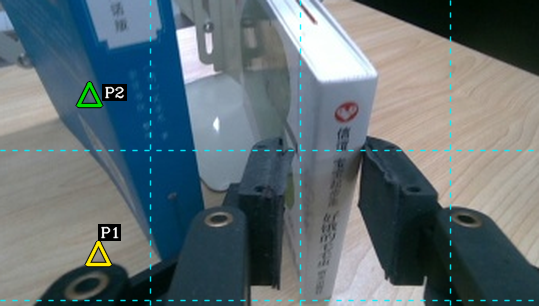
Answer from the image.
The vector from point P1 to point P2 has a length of 99 mm.
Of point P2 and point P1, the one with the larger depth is point P1.
